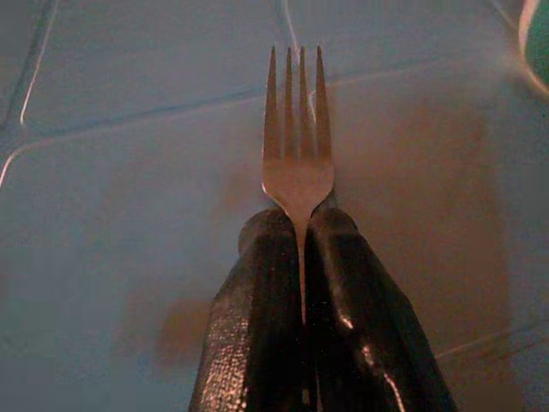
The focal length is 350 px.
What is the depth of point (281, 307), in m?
0.063
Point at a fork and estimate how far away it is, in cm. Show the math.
Position in the image: (298, 166)
Edges: (262, 185), (332, 185)
Span in the image = 332 - 262 = 70 px
Physical span ~ 2.3 cm
Distance from the camera = focal length * physical span / span in the image = 350 * 2.3 / 70 = 11.5 cm
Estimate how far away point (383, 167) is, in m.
0.115
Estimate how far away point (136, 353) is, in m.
0.092
